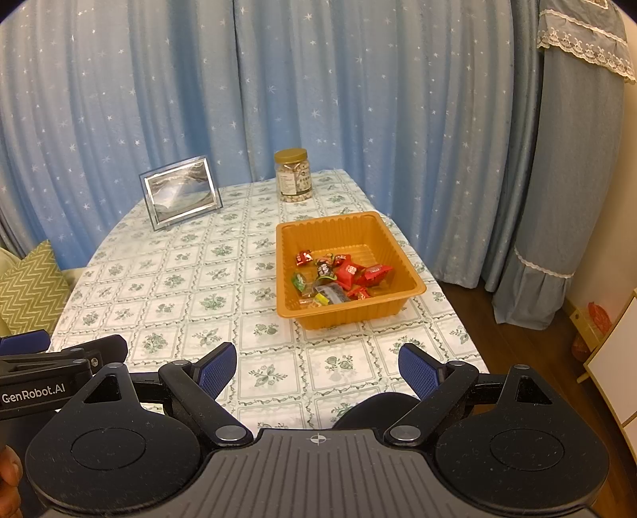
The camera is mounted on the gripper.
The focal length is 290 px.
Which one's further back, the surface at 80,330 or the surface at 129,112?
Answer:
For the surface at 80,330 versus the surface at 129,112, the deeper object is the surface at 129,112.
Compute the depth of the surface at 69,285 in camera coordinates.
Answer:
The surface at 69,285 appears at a camera distance of 38.1 in.
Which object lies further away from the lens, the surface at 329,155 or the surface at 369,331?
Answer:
Between the surface at 329,155 and the surface at 369,331, the more distant from the lens is the surface at 329,155.
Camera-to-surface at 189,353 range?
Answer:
Looking through the camera, the surface at 189,353 is about 17.4 in away.
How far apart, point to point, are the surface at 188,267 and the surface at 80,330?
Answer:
distance from the surface at 188,267 to the surface at 80,330 is roughly 11.7 in
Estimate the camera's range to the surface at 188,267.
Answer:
The distance from the camera to the surface at 188,267 is 24.9 in.
